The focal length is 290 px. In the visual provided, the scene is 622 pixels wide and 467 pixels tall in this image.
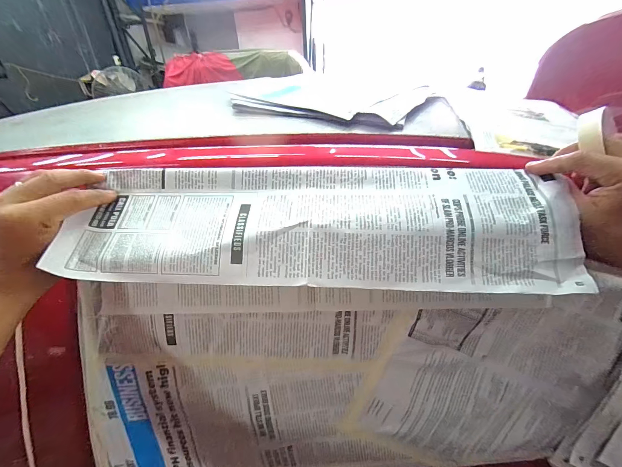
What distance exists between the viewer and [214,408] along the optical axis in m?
0.375

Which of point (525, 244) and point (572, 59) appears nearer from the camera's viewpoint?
point (525, 244)

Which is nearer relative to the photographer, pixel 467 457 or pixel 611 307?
pixel 611 307

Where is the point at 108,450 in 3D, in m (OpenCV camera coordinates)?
(-0.279, 0.300, 0.396)

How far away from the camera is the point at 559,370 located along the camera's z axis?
350 millimetres

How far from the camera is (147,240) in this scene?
29.7cm

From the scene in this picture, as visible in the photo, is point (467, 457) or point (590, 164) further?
point (467, 457)

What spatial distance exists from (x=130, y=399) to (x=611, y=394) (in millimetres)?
600

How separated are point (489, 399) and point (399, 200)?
0.913 ft

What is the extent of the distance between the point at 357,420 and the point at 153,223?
352 millimetres

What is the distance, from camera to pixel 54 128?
69.7cm

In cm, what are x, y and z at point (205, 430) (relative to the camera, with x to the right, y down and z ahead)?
(-14.2, 26.5, 38.6)

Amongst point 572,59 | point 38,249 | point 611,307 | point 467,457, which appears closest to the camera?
point 38,249

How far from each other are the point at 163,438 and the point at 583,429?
538 mm

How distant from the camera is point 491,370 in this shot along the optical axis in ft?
1.163

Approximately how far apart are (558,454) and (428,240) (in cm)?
34.2

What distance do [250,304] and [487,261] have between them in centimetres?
25.8

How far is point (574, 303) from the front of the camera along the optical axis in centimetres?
33.7

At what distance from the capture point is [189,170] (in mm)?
331

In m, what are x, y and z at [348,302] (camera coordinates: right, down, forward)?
(0.043, 0.080, 0.332)

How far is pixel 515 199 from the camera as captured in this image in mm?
298

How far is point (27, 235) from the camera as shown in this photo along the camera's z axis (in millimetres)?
257

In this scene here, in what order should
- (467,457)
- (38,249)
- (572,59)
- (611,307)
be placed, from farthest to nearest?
(572,59) → (467,457) → (611,307) → (38,249)
